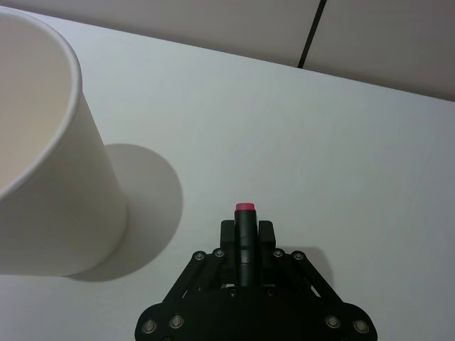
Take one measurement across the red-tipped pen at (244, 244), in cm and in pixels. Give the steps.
Physical size ≈ 1.2 cm
Edges: (235, 245), (257, 244)
Size in the image = √((257 - 235)² + (245 - 244)²) = 22 px
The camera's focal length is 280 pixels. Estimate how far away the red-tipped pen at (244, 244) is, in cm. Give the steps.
Depth = focal length × physical size / size in the image = 280 × 1.2 / 22 = 15.3 cm
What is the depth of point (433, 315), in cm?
15.9
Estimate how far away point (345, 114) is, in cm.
21.8
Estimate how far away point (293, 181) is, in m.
0.189
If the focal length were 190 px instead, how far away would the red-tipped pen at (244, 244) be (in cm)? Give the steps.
Depth = focal length × physical size / size in the image = 190 × 1.2 / 22 = 10.4 cm
